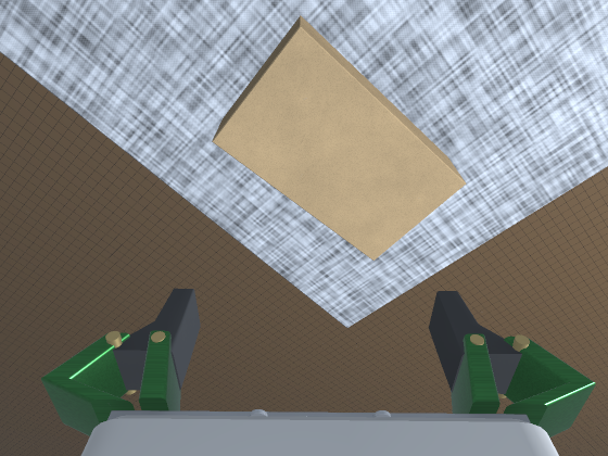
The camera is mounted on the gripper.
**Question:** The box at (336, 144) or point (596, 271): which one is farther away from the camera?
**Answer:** That's point (596, 271).

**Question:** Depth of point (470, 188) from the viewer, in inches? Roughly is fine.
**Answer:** The depth is 19 in.

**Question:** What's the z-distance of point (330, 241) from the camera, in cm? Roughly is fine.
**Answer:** It's roughly 51 cm from the lens.

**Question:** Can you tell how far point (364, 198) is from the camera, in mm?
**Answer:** Roughly 404 mm.

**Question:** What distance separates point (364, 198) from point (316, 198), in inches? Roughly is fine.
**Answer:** Around 2 in.

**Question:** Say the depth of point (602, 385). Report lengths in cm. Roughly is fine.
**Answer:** Around 192 cm.

